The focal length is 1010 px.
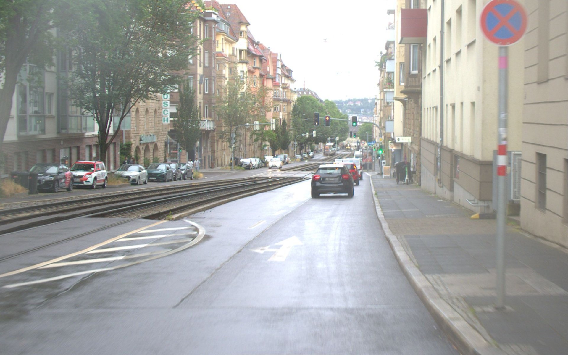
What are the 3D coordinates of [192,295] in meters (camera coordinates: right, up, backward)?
(-0.95, -1.28, -10.74)

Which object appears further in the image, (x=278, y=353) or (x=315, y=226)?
(x=315, y=226)

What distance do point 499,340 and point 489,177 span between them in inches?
643

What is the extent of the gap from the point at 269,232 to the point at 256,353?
12.2 metres

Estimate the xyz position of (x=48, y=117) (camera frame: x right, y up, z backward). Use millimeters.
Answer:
(-13805, 3297, -59927)

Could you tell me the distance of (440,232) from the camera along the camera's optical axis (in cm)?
1812

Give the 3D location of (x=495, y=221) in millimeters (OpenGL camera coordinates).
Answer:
(4501, -992, -21355)

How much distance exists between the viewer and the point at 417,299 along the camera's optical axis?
1029 centimetres

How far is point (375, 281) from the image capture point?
11.9m

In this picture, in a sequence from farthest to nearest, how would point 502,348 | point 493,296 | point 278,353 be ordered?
point 493,296
point 278,353
point 502,348

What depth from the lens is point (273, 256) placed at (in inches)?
591

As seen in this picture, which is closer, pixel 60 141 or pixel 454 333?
pixel 454 333

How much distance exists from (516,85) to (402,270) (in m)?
11.3

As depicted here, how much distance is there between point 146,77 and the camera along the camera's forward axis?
6035cm

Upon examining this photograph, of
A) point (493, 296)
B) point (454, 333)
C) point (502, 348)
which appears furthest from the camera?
point (493, 296)

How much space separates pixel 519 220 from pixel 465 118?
10464 mm

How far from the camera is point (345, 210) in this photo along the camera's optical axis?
28.0 meters

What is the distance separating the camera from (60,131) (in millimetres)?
64334

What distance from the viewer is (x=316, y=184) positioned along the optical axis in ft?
139

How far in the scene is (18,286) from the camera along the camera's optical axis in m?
11.4

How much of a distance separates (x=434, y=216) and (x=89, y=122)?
4882 centimetres

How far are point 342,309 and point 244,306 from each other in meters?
0.95
